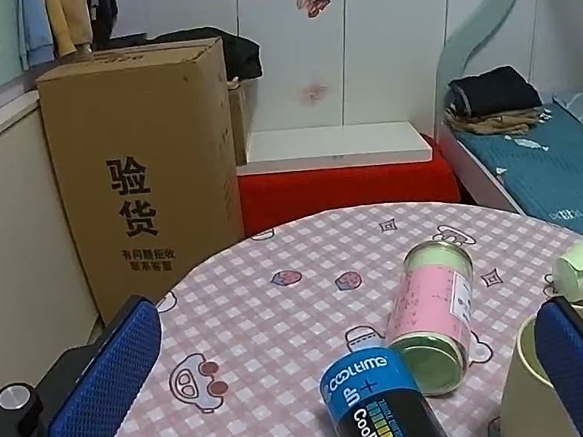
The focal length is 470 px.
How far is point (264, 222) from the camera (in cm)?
155.7
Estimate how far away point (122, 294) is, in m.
1.252
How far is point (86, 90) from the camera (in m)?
0.986
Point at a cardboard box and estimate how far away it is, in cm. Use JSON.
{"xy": [147, 162], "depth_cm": 108.6}
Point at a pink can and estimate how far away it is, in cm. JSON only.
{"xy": [432, 316], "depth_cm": 34.4}
